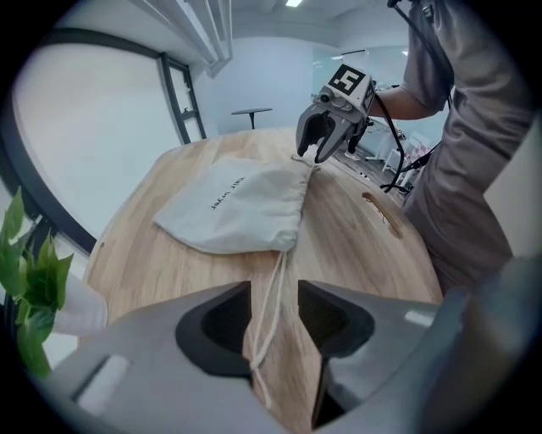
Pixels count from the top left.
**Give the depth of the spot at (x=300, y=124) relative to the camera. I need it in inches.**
About 8.9 in

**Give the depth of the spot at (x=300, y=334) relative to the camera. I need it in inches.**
About 4.2 in

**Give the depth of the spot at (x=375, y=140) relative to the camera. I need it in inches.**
About 75.8 in

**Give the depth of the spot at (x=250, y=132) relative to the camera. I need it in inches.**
About 22.8 in

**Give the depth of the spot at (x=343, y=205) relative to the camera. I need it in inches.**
About 8.8 in

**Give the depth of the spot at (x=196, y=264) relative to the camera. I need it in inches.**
About 6.3 in

